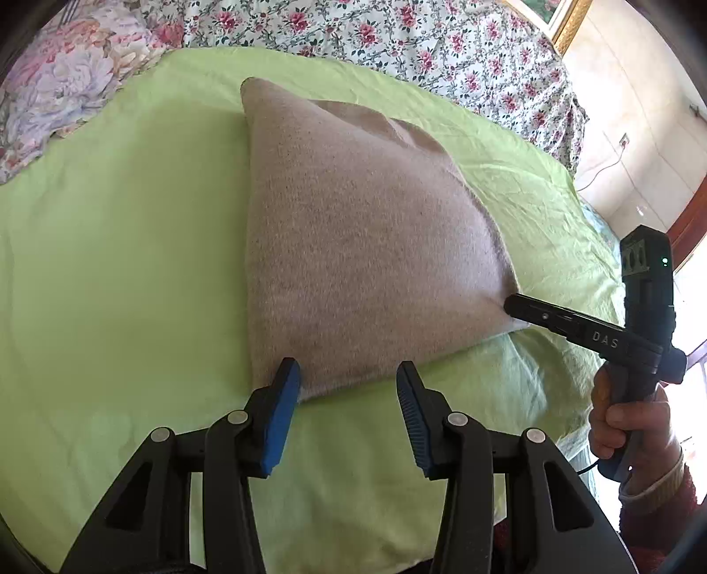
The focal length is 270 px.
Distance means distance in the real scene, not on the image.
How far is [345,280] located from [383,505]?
133mm

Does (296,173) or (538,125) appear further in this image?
(538,125)

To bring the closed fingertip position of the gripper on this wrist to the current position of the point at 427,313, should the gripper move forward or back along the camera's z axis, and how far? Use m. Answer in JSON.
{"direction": "forward", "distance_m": 0.031}

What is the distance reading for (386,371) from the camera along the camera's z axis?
151mm

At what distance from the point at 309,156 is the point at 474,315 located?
6.27 inches

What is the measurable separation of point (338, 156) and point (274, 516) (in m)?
0.235

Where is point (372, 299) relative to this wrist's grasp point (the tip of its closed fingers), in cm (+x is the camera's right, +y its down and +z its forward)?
(1.2, -3.3, 2.2)

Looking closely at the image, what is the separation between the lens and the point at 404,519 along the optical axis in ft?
0.383

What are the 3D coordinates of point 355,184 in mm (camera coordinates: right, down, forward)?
(3, -75, 175)

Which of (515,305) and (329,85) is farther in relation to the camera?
(329,85)

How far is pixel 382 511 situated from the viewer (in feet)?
0.386

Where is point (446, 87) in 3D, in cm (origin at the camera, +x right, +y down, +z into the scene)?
(24.5, -53.0, 51.4)

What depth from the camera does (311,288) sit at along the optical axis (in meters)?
0.145

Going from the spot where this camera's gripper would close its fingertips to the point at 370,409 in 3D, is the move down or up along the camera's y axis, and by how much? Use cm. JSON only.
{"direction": "down", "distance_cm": 3.1}

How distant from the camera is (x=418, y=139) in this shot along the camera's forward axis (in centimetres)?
28.2

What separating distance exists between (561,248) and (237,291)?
18.51 inches

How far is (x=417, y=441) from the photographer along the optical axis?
0.075 meters

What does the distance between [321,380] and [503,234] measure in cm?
31.9

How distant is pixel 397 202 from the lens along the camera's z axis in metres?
0.182

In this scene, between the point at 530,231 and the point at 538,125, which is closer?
the point at 530,231

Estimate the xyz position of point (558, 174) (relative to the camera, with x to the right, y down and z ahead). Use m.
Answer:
(0.705, -0.411, 0.659)

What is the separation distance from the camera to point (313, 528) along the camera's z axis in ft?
0.346

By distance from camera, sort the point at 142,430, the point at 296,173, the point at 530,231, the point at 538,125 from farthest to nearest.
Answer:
the point at 538,125 → the point at 530,231 → the point at 296,173 → the point at 142,430

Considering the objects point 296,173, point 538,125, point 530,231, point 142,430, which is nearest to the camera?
point 142,430

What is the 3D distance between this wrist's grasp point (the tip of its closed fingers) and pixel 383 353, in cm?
2.6

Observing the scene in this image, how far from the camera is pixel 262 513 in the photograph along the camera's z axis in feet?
0.340

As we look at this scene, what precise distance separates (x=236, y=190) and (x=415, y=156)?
176 millimetres
